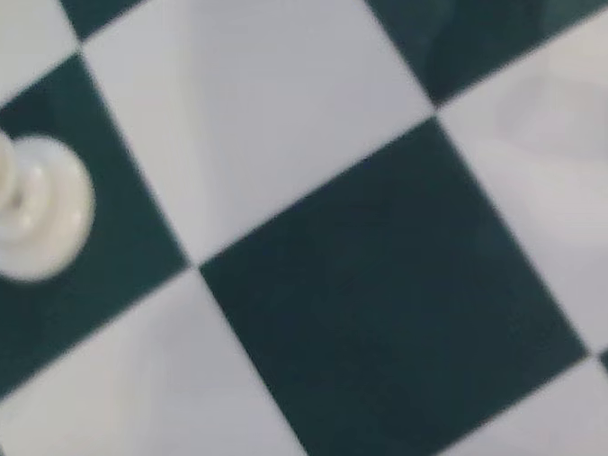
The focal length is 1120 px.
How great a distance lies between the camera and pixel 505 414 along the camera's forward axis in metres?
0.130

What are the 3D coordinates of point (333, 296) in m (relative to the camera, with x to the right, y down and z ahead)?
(0.004, 0.008, 0.137)

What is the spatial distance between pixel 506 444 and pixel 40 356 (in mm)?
62

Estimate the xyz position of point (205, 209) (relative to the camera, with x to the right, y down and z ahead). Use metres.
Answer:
(-0.013, -0.003, 0.142)

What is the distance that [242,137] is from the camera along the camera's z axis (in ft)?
0.470

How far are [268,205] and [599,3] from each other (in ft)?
0.165

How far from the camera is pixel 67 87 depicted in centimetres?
14.9

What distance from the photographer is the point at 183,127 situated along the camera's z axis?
0.475 feet

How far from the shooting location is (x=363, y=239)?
138mm

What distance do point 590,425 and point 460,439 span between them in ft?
0.052

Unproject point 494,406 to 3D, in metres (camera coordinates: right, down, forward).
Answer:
(0.023, 0.021, 0.131)

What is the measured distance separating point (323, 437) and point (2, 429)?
0.146 ft

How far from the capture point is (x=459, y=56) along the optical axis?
0.462 feet

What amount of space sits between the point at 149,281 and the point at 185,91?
2.6 cm

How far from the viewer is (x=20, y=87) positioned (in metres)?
0.150

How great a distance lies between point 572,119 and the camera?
0.449ft

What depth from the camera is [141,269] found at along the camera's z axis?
141 mm
